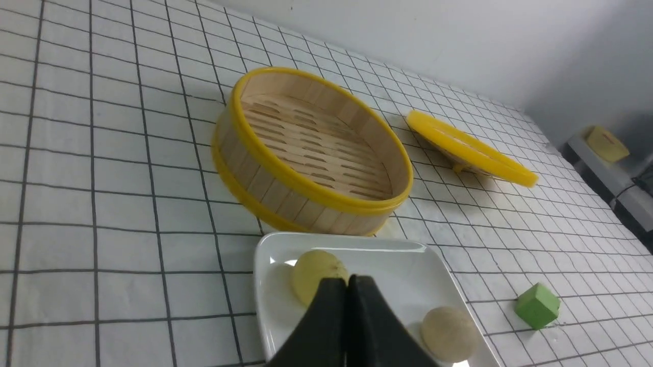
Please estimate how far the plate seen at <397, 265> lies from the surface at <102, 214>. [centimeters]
About 29 centimetres apart.
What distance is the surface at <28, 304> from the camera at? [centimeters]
That's 30 centimetres.
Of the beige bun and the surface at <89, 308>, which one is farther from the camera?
The beige bun, I'd say.
